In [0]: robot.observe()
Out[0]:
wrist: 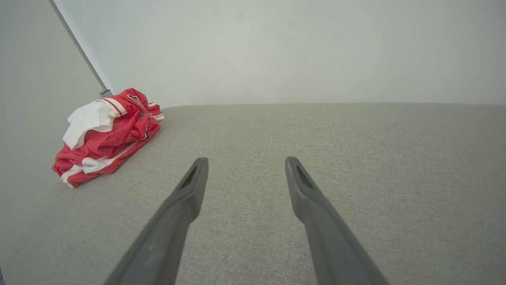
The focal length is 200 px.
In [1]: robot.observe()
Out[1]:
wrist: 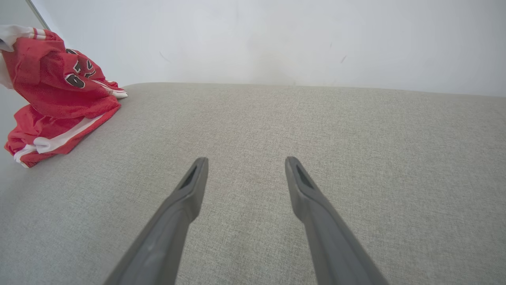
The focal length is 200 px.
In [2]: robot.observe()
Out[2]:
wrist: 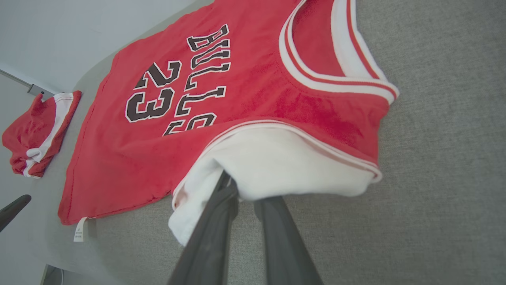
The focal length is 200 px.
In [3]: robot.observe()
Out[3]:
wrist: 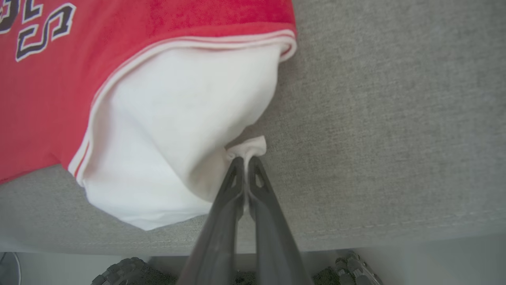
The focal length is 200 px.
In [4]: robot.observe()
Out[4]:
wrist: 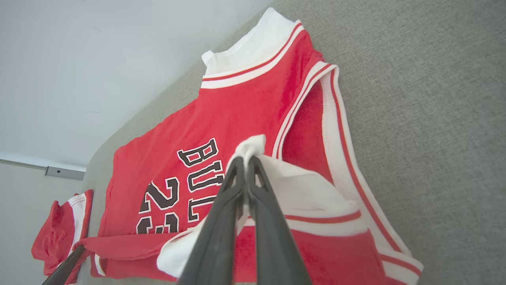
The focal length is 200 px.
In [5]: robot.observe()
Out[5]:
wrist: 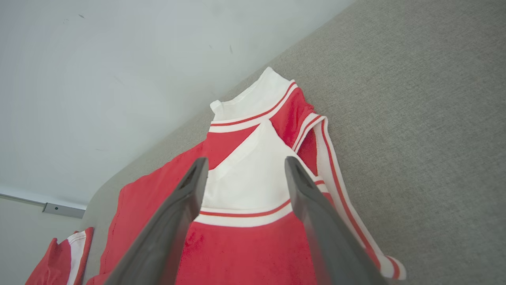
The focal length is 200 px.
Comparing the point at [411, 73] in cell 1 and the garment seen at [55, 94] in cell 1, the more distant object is the point at [411, 73] in cell 1.
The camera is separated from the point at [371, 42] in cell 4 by 16.1 centimeters.
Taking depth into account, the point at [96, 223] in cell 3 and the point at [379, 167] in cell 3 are 19.3 centimeters apart.
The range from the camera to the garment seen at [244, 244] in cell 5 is 19.0 centimeters.
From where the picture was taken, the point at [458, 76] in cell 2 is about 11.9 centimeters away.
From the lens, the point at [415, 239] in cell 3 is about 9.7 centimeters away.
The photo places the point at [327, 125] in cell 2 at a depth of 14.3 centimeters.
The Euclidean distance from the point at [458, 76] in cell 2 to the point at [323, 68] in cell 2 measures 8.7 centimeters.
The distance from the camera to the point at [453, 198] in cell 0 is 17.2 centimeters.
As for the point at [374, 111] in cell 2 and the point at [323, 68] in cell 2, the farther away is the point at [323, 68] in cell 2.
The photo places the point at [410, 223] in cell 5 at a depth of 13.4 centimeters.
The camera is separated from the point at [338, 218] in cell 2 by 13.1 centimeters.
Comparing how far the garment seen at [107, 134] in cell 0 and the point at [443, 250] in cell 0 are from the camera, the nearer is the point at [443, 250] in cell 0.
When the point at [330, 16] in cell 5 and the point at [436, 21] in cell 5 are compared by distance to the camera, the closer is the point at [436, 21] in cell 5.
